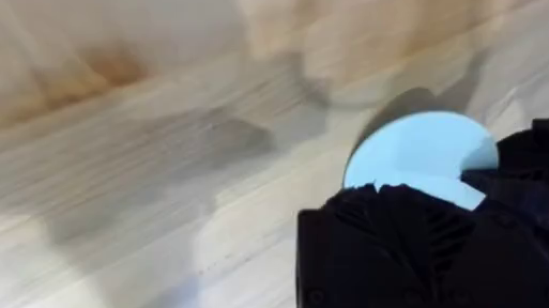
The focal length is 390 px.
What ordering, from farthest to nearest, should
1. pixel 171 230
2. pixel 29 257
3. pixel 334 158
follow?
pixel 334 158 → pixel 171 230 → pixel 29 257

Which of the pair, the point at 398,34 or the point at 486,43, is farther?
the point at 486,43

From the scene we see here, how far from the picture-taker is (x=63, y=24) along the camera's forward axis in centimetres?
13.7

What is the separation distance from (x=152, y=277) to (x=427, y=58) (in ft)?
0.766

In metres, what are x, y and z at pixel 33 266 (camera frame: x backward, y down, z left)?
(-0.187, 0.053, 0.114)

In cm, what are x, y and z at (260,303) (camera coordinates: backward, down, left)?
(-32.2, 12.5, 1.1)

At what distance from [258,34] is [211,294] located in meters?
0.186

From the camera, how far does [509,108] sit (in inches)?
16.02

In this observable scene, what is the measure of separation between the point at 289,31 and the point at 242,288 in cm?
19.5

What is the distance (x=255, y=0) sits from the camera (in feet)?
0.568

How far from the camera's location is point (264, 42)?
0.189 meters

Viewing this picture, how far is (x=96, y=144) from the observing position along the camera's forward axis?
170 millimetres

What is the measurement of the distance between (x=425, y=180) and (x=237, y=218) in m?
0.152

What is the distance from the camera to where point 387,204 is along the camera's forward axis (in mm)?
161

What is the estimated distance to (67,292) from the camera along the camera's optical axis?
0.676ft

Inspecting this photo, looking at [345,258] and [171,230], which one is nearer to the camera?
[345,258]

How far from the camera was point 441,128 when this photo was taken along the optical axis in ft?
0.918

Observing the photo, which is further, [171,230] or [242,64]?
[171,230]

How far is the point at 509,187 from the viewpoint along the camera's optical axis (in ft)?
0.870

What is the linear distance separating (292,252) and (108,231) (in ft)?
0.503

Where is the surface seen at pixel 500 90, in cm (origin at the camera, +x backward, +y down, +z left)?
(-37.0, -6.1, -21.8)

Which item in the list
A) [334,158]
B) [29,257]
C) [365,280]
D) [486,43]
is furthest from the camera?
[486,43]

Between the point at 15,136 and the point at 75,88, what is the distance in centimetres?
2.8
